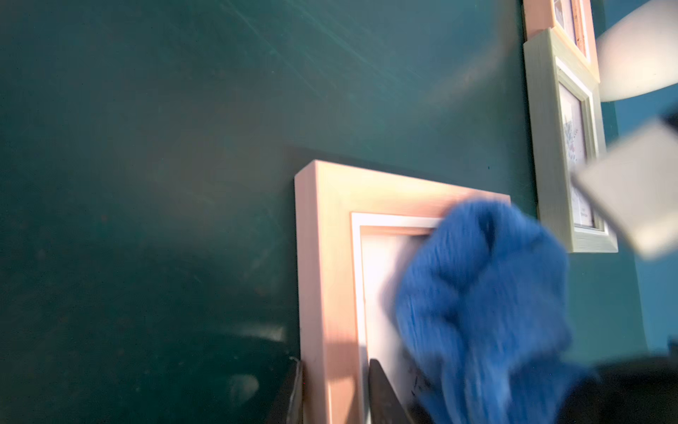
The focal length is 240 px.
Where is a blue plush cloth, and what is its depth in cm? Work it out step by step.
Pixel: (483, 327)
Endpoints: (400, 333), (564, 302)
Size in the image = √((564 - 400)² + (333 - 302)²) = 167 px
True size ≈ 6.5 cm
Depth = focal length · true size / size in the image = 240 · 6.5 / 167 = 9.3 cm
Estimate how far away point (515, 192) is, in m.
0.204
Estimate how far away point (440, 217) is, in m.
0.115
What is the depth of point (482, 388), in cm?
8.2
